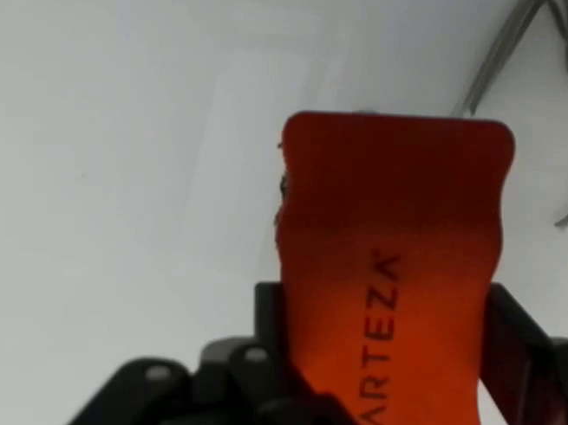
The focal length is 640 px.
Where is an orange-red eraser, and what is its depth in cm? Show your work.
Location: (394, 196)
Opposite edges: (281, 281), (486, 295)
Size in pixels = √((486 − 281)² + (295 − 281)²) = 205 px
True size ≈ 4.9 cm
Depth = focal length × true size ÷ size in pixels = 640 × 4.9 ÷ 205 = 15.3 cm
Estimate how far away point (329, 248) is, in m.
0.15
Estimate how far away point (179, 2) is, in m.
0.25
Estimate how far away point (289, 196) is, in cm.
14.9
